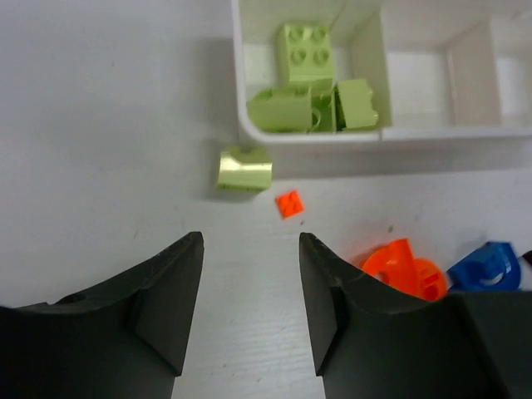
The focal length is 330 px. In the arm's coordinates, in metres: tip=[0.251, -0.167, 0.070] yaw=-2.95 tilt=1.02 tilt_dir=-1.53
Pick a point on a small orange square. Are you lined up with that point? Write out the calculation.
Small orange square: pixel (288, 203)
Where the gripper would land if lowered vertically: (236, 239)
Offset right in the image ~ 0.037 m
Offset up in the image ~ 0.026 m
Image right, in the arm's axes = (cos(yaw), sin(yaw)) = (cos(-2.95), sin(-2.95)) = (-0.982, -0.190)
Image up, in the arm's axes = (-sin(yaw), cos(yaw)) = (0.190, -0.982)
Move = offset right * image right + offset up * image up = 0.037 * (-0.982, -0.190) + 0.026 * (0.190, -0.982) = (-0.031, -0.033) m
Goal = tip + move = (0.251, -0.167) + (-0.031, -0.033) = (0.220, -0.200) m
Distance to move = sqrt((-0.031)**2 + (-0.033)**2) = 0.045 m
Lined up (within 0.02 m)? 0.045 >= 0.02, so no
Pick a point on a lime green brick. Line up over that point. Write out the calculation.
Lime green brick: pixel (303, 43)
Where the gripper would land if lowered vertically: (236, 239)
Offset right in the image ~ 0.042 m
Offset up in the image ~ 0.129 m
Image right, in the arm's axes = (cos(yaw), sin(yaw)) = (cos(-2.95), sin(-2.95)) = (-0.982, -0.190)
Image up, in the arm's axes = (-sin(yaw), cos(yaw)) = (0.190, -0.982)
Move = offset right * image right + offset up * image up = 0.042 * (-0.982, -0.190) + 0.129 * (0.190, -0.982) = (-0.017, -0.135) m
Goal = tip + move = (0.251, -0.167) + (-0.017, -0.135) = (0.234, -0.302) m
Distance to move = sqrt((-0.017)**2 + (-0.135)**2) = 0.136 m
Lined up before moving (within 0.02 m)? 0.136 >= 0.02, so no
